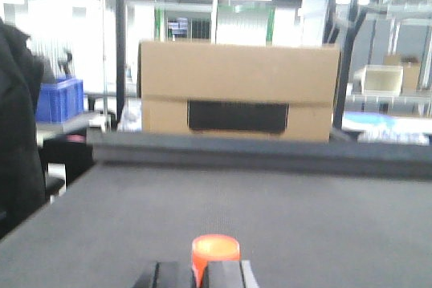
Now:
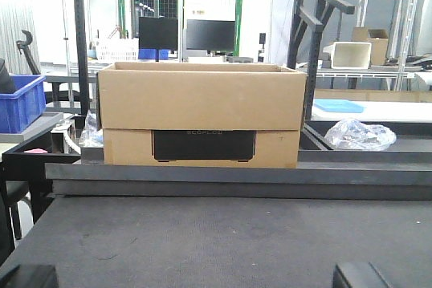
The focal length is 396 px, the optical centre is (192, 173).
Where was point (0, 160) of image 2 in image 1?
[41, 146]
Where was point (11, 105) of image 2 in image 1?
[54, 97]
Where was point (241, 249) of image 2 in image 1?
[272, 202]
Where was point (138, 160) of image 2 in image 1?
[173, 130]
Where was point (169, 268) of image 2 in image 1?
[202, 210]
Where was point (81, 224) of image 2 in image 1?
[118, 180]
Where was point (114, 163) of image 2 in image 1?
[150, 131]
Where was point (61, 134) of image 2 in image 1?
[98, 128]
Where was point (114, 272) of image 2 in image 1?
[150, 210]
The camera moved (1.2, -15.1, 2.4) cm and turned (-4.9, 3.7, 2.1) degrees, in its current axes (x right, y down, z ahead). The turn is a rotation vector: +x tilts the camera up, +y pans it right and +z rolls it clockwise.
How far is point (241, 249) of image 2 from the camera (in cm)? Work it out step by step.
Match in image 1: (272, 202)
Lens distortion: small
With the camera's turn undone = (272, 202) rotated by (4.9, -3.7, -2.1) degrees = (246, 166)
Disparity in y = 166 - 249 = -83 px
Pixels from centre = 166 - 173 = -7 px
Depth = (focal length * move down - pixels from centre * move ahead) / disparity = (396 * (-15.1) - (-7) * 2.4) / (-83) = (-5979.6 - (-16.8)) / (-83) = -5962.8 / (-83) = 71.8 cm
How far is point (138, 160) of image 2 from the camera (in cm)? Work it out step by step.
Match in image 1: (173, 130)
Lens distortion: small
With the camera's turn undone = (173, 130) rotated by (4.9, -3.7, -2.1) degrees = (145, 96)
Disparity in y = 96 - 160 = -64 px
Pixels from centre = 96 - 173 = -77 px
Depth = (focal length * move down - pixels from centre * move ahead) / disparity = (396 * (-15.1) - (-77) * 2.4) / (-64) = (-5979.6 - (-184.8)) / (-64) = -5794.8 / (-64) = 90.5 cm
